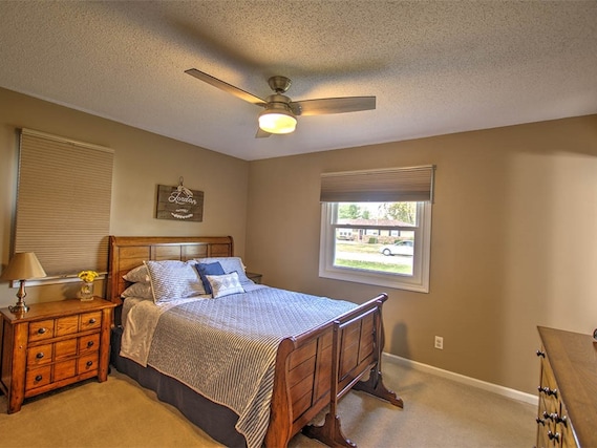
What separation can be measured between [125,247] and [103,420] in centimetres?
154

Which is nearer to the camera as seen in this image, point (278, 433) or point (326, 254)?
point (278, 433)

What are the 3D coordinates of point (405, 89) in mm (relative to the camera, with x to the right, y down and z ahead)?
(760, -955, 2166)

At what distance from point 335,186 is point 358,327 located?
1.84 meters

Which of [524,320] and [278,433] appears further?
[524,320]

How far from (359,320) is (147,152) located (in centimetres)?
279

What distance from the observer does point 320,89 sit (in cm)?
219

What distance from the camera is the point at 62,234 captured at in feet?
8.72

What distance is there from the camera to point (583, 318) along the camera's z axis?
2439 millimetres

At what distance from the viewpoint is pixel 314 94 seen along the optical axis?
7.52 feet

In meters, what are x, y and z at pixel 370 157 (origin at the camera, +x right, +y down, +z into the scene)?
(0.84, -0.77, 3.52)

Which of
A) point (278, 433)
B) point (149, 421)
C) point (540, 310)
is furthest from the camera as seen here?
point (540, 310)

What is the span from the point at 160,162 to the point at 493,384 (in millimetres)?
4025

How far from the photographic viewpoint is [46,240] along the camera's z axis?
256 centimetres

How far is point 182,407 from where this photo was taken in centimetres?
220

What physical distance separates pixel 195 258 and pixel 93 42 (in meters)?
2.47

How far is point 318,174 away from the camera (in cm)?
390

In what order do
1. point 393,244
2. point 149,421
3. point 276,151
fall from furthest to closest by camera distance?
point 276,151 > point 393,244 > point 149,421

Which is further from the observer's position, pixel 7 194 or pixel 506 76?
pixel 7 194

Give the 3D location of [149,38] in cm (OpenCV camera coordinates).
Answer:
(-82, -102, 166)

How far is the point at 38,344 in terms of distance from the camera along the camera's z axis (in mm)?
2229

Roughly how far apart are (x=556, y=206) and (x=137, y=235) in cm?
395

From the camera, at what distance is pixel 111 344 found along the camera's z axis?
2853 mm
